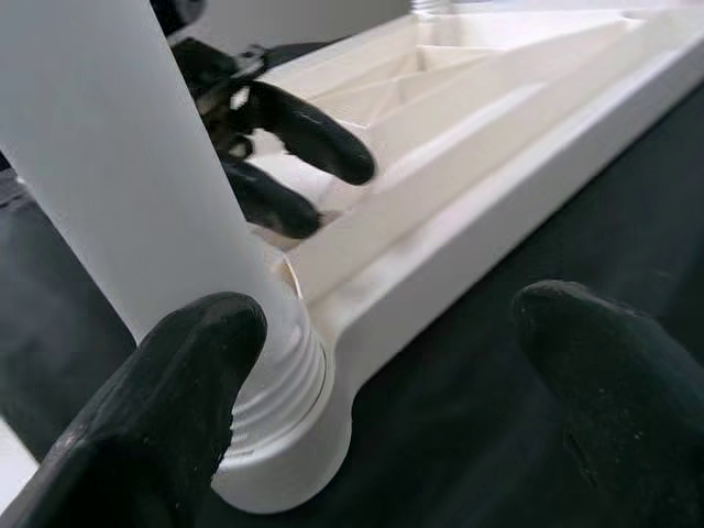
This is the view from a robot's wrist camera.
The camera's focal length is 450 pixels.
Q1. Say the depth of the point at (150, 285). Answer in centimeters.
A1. 9.3

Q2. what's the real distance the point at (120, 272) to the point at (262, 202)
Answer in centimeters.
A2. 10.7

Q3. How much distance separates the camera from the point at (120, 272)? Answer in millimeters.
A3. 90

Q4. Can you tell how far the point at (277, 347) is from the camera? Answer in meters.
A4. 0.118

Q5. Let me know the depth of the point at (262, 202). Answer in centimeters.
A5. 19.3

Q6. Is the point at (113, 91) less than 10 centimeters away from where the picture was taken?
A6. yes

